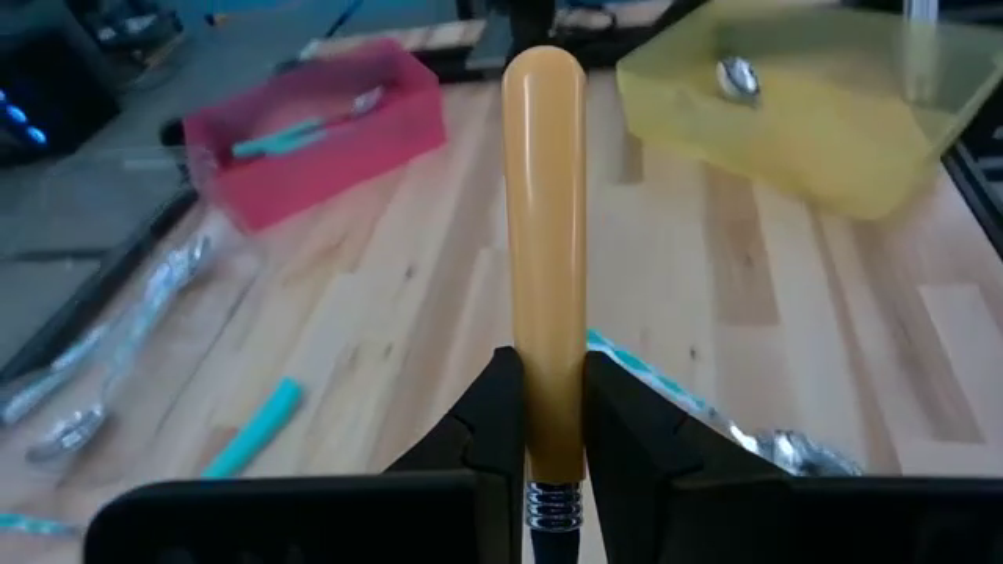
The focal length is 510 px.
### Give the true size of the orange handle at (544, 77) along its longest axis. Use a full sentence.
Tip to tip, the orange handle at (544, 77) measures about 0.082 m.

### Please determine how far apart the yellow tray at (875, 80) and the teal handle at (276, 412) are. Use a full sentence.
Measured in 3D, the distance from the yellow tray at (875, 80) to the teal handle at (276, 412) is 0.579 m.

### Quick one: is the orange handle at (544, 77) under 0.03 m wide? Return a boolean.
true

### What's the distance from my viewpoint to the orange handle at (544, 77)? Use a full sentence.
The orange handle at (544, 77) sits 0.095 m from the camera.

